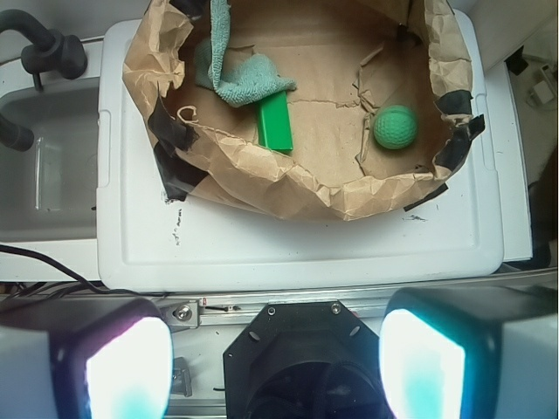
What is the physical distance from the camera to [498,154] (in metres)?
0.29

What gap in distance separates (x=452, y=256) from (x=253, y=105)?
0.831 ft

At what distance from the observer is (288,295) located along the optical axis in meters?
0.28

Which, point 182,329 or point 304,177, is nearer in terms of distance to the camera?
point 304,177

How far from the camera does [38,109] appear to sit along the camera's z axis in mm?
309

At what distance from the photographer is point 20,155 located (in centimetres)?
30.5

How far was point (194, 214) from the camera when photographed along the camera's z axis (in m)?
0.29

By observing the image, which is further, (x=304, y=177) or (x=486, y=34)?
(x=486, y=34)

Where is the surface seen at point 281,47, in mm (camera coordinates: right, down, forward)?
(17, -174, 295)

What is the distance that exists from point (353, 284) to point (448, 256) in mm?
102

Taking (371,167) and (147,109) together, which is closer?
(147,109)

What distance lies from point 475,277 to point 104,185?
0.40 metres

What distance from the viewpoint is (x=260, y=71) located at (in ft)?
0.87

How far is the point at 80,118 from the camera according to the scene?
30.7cm

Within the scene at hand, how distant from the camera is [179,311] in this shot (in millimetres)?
283

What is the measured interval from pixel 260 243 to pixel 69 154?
9.12 inches

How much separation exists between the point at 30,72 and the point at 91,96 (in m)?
0.07

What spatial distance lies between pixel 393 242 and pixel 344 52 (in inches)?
7.97

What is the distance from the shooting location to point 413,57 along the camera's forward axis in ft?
0.92

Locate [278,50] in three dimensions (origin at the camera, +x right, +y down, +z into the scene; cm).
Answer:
(1.3, -17.1, 29.5)

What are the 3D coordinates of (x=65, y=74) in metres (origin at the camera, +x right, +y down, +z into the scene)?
(-0.224, -0.156, 0.303)
